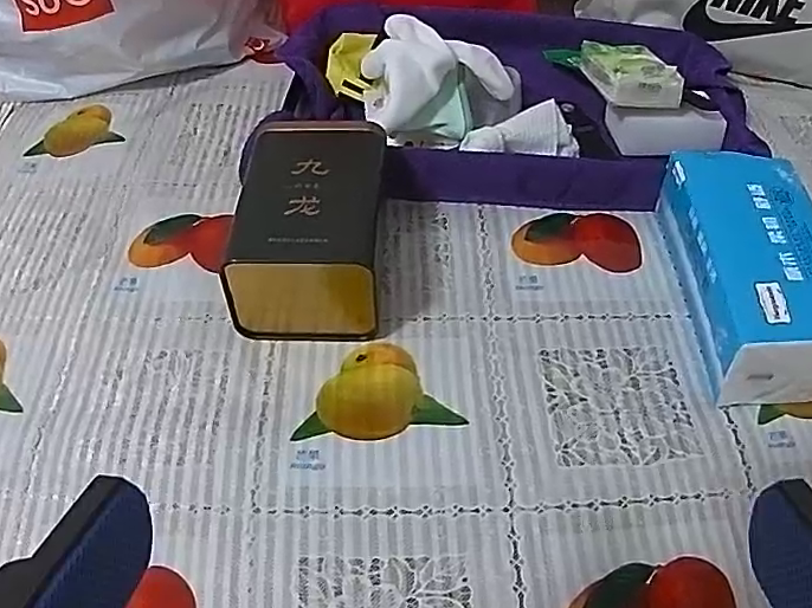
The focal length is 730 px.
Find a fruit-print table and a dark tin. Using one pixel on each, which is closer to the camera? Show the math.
Fruit-print table: at (440, 521), depth ≈ 32.5 cm
Dark tin: at (305, 232), depth ≈ 36.5 cm
Compare the depths: 32.5 < 36.5
Answer: fruit-print table
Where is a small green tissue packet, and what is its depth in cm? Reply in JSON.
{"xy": [629, 72], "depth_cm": 47.1}
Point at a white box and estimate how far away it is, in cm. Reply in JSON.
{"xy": [664, 130], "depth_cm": 50.1}
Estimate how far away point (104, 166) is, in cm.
49.5
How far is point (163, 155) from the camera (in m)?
0.51
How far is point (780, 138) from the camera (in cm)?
55.3
